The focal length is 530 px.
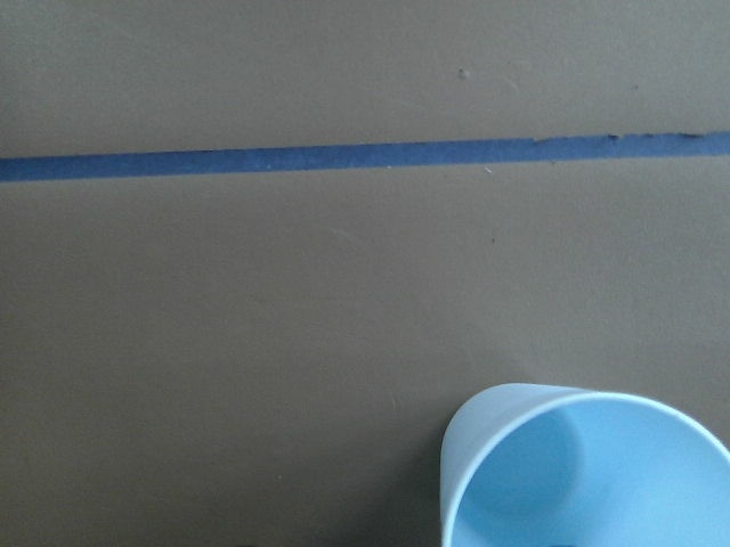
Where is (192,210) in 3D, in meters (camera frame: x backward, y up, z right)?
(-0.213, 0.027, -0.070)

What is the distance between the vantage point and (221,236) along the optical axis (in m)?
0.212

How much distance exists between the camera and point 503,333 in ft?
0.685

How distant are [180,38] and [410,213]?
118 millimetres

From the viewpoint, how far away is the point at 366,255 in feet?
0.693

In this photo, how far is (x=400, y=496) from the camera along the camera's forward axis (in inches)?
8.09

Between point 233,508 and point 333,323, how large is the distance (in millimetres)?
82

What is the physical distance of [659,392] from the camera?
20.7cm

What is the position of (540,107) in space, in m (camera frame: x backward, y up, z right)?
(-0.214, 0.068, 0.070)

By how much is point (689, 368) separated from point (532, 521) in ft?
0.280

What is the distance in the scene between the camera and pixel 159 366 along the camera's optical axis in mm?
210

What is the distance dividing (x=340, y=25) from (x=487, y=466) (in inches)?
7.29

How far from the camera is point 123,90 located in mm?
216

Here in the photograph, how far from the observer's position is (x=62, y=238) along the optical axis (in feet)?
0.699

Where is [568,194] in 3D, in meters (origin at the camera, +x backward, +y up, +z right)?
(-0.212, 0.033, 0.081)

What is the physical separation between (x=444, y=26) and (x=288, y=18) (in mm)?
64

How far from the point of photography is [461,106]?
8.42 inches

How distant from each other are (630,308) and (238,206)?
0.525 feet
